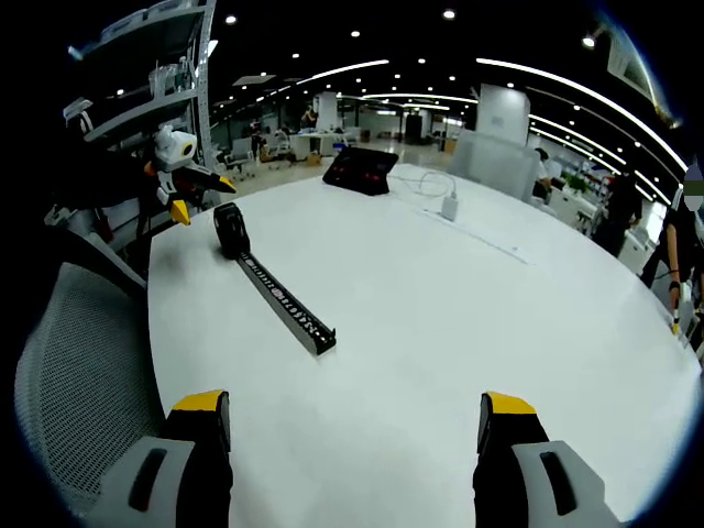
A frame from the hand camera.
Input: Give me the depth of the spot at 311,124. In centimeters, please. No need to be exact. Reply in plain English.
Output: Depth: 455 centimetres.
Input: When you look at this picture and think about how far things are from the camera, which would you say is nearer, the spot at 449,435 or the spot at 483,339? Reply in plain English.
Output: Pretty sure it's the spot at 449,435.
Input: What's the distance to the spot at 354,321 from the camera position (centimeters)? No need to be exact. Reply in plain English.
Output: It's roughly 26 centimetres from the lens.
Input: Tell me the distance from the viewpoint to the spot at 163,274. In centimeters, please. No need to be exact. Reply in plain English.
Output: I'd say 34 centimetres.
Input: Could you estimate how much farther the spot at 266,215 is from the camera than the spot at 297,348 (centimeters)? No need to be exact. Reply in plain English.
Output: 27 centimetres farther.
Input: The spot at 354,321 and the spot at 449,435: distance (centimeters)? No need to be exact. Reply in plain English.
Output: roughly 16 centimetres
